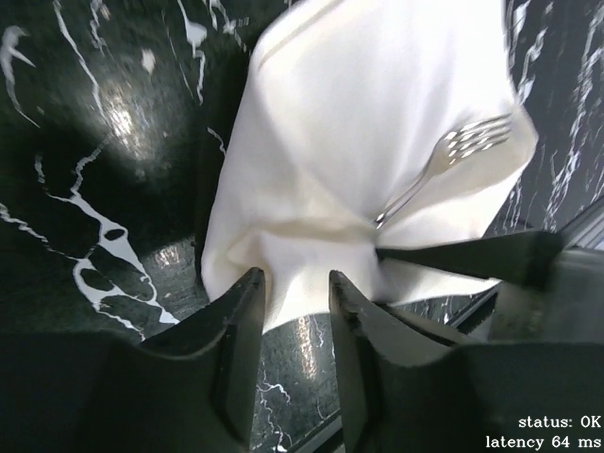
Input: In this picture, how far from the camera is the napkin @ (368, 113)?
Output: Approximately 20.3 cm.
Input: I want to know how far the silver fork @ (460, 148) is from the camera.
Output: Approximately 26.0 cm.
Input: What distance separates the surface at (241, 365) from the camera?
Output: Approximately 8.0 cm.
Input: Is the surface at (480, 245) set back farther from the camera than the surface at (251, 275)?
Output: Yes.
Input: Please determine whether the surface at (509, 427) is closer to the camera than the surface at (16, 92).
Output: Yes.
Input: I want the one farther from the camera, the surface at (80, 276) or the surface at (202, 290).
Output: The surface at (202, 290).
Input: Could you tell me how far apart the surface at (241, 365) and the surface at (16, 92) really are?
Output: Approximately 10.9 cm.
